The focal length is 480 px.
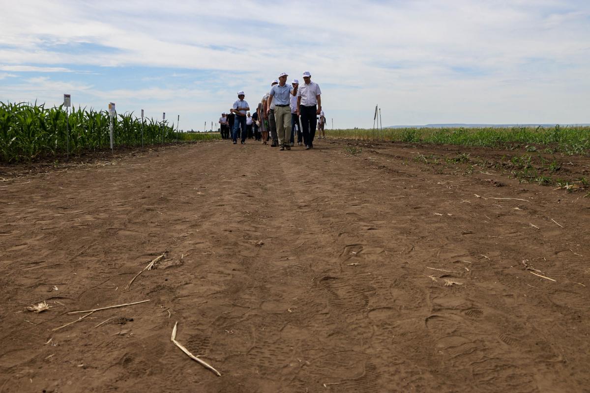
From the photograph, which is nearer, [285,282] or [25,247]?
[285,282]

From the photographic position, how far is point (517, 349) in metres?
2.13

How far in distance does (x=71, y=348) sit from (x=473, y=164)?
8.30 m

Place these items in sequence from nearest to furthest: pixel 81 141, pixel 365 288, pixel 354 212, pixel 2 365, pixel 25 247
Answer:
pixel 2 365 → pixel 365 288 → pixel 25 247 → pixel 354 212 → pixel 81 141

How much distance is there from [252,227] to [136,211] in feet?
4.51

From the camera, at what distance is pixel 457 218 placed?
4.43 meters

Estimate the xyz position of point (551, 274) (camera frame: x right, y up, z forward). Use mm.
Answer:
(1610, -491, 3006)

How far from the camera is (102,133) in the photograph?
16031 millimetres

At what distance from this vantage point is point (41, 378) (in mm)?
1915

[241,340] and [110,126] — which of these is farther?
[110,126]

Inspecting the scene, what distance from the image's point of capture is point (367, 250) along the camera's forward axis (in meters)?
3.51

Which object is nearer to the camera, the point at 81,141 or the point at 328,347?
the point at 328,347

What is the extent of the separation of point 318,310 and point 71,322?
1.25 metres

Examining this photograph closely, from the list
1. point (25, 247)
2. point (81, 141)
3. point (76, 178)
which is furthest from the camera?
point (81, 141)

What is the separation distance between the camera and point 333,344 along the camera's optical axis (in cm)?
220

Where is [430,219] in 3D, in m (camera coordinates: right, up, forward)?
(1.24, -0.21, 4.38)

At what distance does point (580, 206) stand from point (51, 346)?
15.7 feet

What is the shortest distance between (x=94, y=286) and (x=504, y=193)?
15.3 ft

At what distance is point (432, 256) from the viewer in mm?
3350

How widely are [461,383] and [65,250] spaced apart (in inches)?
112

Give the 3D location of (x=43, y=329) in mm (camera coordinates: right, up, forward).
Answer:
(-1212, -642, 2309)

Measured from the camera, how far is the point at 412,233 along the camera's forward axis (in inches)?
155

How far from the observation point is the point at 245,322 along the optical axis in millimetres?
2406
